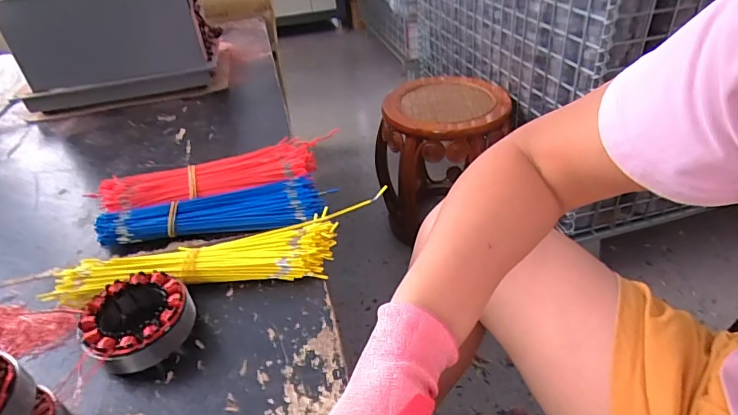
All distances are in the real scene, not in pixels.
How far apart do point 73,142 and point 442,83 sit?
86.3 centimetres

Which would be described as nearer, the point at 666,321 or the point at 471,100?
the point at 666,321

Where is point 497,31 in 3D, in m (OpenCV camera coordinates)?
(0.315, -0.430, 1.125)

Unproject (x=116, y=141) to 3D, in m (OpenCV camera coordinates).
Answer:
(-0.395, -0.104, 0.722)

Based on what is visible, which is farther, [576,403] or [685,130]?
[576,403]

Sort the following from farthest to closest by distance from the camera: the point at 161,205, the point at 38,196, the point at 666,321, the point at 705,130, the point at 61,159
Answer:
the point at 61,159, the point at 38,196, the point at 161,205, the point at 666,321, the point at 705,130

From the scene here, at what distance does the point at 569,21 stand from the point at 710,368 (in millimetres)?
708

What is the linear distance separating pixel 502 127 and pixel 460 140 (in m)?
0.113

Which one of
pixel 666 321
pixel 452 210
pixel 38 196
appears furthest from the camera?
pixel 38 196

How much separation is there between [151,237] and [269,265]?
6.15 inches

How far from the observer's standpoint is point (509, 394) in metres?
0.931

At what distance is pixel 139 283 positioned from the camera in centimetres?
41.4

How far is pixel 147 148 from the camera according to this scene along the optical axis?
693mm

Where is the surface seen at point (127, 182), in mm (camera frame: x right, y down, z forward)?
(-289, -30, 553)

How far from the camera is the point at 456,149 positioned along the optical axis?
40.77 inches

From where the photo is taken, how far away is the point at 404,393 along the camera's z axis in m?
0.232

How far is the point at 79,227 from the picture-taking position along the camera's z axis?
1.789 feet

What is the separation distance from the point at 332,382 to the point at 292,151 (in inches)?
12.68

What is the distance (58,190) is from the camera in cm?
61.8

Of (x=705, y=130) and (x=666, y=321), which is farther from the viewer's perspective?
(x=666, y=321)

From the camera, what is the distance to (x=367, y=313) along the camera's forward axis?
1.090m

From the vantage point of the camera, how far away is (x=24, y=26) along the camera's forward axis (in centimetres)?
71.9

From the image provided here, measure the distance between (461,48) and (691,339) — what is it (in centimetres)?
110.1
